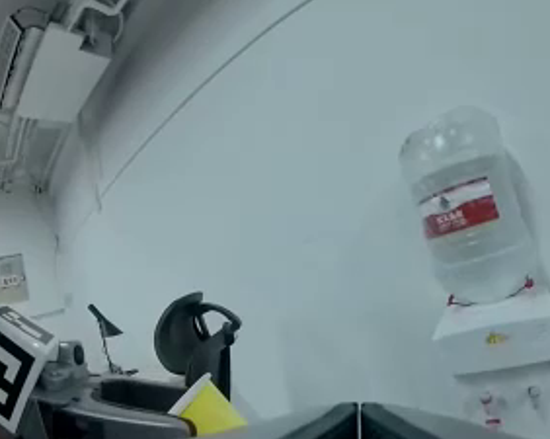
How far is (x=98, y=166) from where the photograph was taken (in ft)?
7.52

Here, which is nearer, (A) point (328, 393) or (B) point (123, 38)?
(A) point (328, 393)

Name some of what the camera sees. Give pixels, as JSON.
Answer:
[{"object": "white water dispenser", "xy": [506, 352]}]

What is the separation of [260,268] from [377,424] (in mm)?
1162

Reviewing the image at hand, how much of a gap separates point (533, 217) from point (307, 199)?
29.37 inches

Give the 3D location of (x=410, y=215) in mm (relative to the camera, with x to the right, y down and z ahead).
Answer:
(407, -17, 833)

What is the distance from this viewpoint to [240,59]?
50.83 inches

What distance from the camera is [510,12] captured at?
2.009ft

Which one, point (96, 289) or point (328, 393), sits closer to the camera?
point (328, 393)

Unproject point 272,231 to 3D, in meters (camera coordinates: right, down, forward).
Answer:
(-0.013, 0.046, 1.182)

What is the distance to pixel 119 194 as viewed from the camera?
6.675 ft

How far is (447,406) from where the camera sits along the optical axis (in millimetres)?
744

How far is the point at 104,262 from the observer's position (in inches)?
89.86

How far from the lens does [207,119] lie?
4.668 ft

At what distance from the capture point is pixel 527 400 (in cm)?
41.2

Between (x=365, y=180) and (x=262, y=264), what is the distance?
0.55 meters

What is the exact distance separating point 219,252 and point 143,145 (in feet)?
3.01

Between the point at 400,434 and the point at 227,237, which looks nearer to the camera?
the point at 400,434
